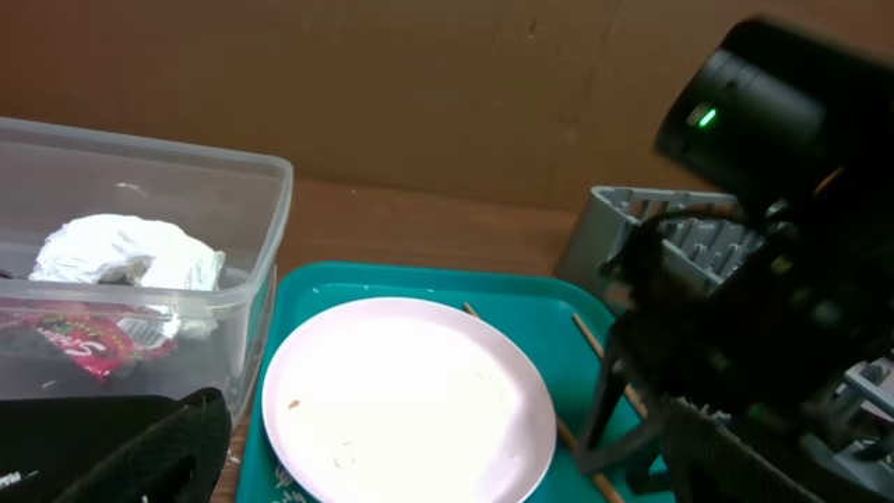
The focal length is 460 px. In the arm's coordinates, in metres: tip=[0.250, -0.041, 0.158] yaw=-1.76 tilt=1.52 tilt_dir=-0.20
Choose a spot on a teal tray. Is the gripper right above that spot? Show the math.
Teal tray: pixel (525, 305)
Where the gripper would land: below the image
Error right in the image ≈ 0.115 m
Error up in the image ≈ 0.293 m
Image right, in the arm's axes = (cos(yaw), sin(yaw)) = (cos(-1.76), sin(-1.76)) = (-0.188, -0.982)
Image up, in the arm's axes = (-sin(yaw), cos(yaw)) = (0.982, -0.188)
Move = error right × image right + error up × image up = 0.115 × (-0.188, -0.982) + 0.293 × (0.982, -0.188) = (0.266, -0.168) m
New position = tip + move = (0.250, -0.041) + (0.266, -0.168) = (0.516, -0.209) m
Distance to move = √(0.266² + (-0.168)²) = 0.315 m
Lined up (within 0.02 m)? 0.315 ≥ 0.02, so no
